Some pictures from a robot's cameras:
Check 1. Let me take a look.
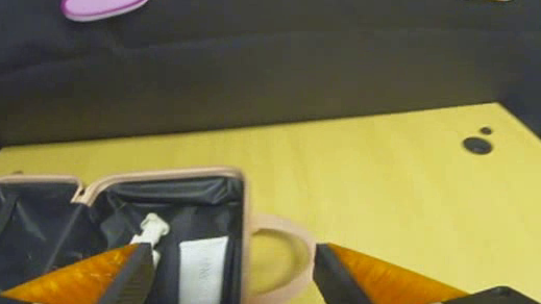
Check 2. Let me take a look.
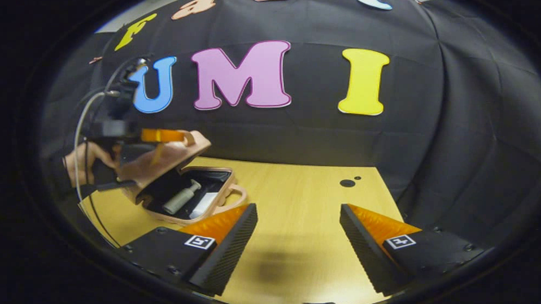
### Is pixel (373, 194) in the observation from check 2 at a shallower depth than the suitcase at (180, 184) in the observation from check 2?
yes

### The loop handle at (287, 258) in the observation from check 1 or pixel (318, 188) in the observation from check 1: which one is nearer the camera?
the loop handle at (287, 258) in the observation from check 1

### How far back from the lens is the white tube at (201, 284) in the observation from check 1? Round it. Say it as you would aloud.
twelve inches

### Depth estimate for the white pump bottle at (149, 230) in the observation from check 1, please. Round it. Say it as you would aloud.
fourteen inches

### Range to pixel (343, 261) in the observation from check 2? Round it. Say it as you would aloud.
ten inches

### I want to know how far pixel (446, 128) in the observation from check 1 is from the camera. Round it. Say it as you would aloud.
twenty-one inches

